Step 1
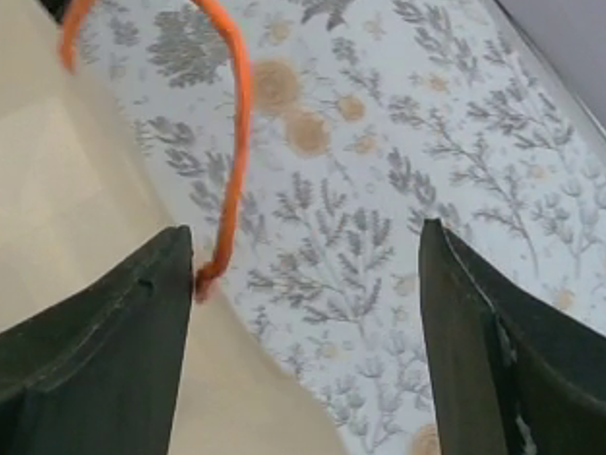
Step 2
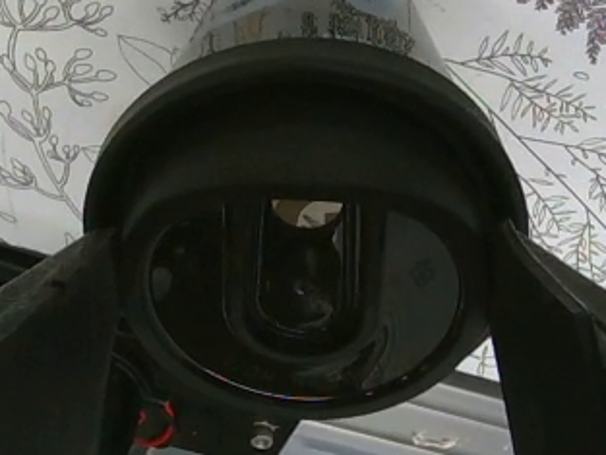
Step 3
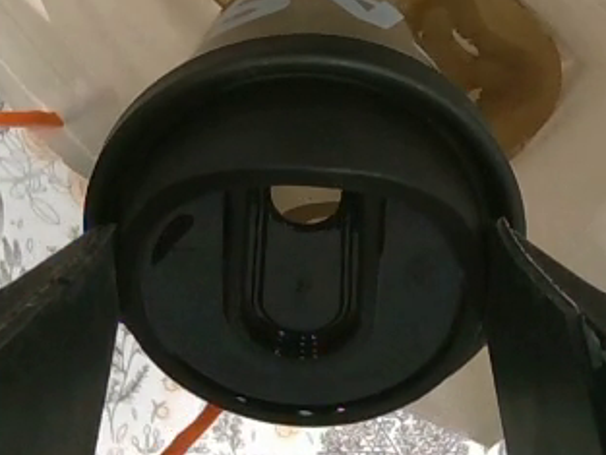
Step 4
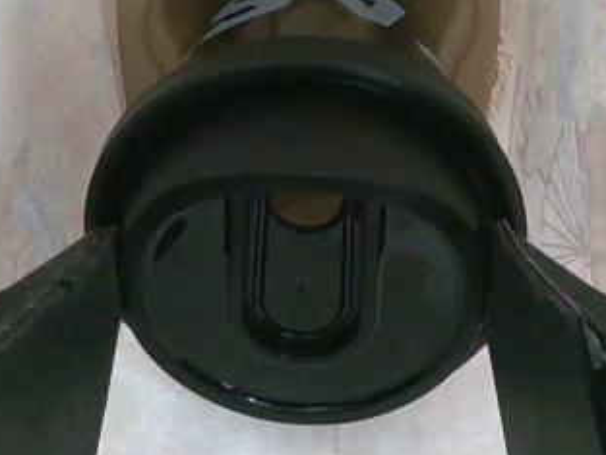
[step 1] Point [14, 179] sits 0.45 metres from the camera.
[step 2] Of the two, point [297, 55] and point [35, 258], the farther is point [35, 258].
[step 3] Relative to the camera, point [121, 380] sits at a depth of 0.45 metres.
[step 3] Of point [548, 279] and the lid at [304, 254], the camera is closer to point [548, 279].
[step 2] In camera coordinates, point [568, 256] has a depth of 0.29 metres.
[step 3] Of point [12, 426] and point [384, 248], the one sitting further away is point [384, 248].
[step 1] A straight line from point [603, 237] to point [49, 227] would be 0.38 metres long.
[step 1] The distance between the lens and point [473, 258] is 0.13 metres.
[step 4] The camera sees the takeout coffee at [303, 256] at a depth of 0.15 metres.
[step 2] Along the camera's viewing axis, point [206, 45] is 0.15 metres out.
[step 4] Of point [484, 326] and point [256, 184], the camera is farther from point [484, 326].
